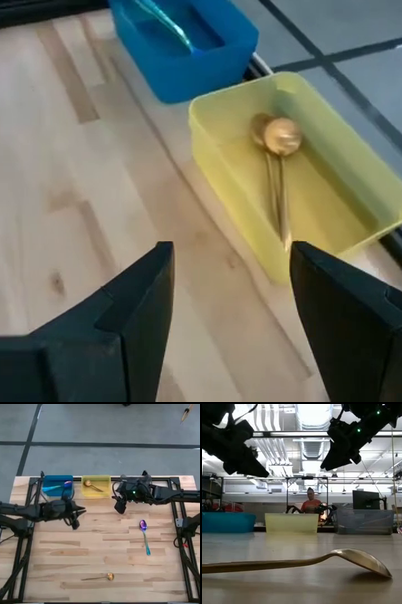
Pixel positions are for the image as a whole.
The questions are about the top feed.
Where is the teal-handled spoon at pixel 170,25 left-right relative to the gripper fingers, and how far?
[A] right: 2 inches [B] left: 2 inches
[B]
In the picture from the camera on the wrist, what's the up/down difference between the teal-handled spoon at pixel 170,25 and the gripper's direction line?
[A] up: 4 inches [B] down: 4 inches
[A]
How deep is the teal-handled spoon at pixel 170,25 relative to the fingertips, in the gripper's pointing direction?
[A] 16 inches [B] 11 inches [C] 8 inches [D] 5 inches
[A]
